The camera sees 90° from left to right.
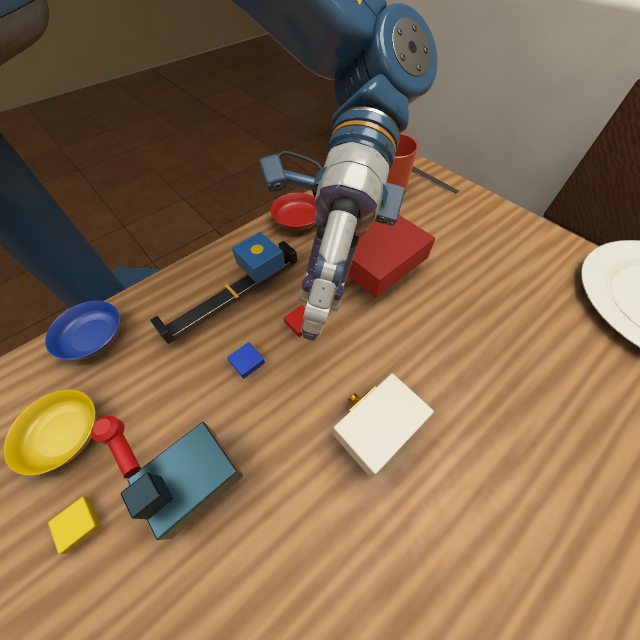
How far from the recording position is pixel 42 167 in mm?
2053

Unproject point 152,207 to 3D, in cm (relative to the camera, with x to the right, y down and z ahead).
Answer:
(-96.0, -64.5, 181.7)

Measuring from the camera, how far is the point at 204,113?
7.995 feet

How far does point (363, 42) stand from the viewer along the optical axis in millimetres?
250

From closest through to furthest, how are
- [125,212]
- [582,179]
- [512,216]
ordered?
[512,216] < [582,179] < [125,212]

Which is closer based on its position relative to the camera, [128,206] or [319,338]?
[319,338]

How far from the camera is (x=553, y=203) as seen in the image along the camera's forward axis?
97.9cm

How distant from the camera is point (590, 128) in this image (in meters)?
0.915

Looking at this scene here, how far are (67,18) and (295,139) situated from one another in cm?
208.0

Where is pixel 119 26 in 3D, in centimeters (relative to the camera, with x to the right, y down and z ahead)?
(-168.0, -246.0, 265.7)

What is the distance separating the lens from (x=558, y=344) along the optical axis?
18.34 inches

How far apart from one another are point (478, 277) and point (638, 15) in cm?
82.3

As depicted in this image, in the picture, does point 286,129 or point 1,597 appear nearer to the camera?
point 1,597

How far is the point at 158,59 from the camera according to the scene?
2.964 meters

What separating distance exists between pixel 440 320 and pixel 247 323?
299mm

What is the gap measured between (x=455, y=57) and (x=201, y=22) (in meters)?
3.159

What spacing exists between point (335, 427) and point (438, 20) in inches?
53.59

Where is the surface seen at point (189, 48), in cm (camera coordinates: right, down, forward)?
(-126.3, -262.8, 306.9)

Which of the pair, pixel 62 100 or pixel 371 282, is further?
pixel 62 100

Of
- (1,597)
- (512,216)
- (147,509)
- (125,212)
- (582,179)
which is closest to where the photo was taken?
(147,509)

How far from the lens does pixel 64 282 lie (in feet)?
2.751

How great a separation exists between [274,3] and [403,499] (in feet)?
1.552

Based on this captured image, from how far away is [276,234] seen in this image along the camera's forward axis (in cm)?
60.2
